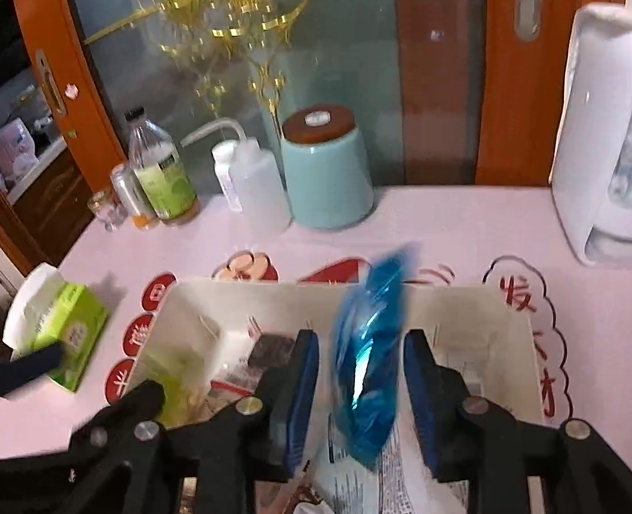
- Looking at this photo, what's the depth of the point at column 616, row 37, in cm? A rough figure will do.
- 17 cm
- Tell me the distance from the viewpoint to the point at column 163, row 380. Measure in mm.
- 286 mm
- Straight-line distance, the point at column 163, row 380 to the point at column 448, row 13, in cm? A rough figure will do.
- 51 cm
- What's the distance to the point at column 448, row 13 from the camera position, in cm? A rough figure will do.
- 33 cm
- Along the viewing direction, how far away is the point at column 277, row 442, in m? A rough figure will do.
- 0.07 m
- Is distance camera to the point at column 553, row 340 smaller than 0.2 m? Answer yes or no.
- no
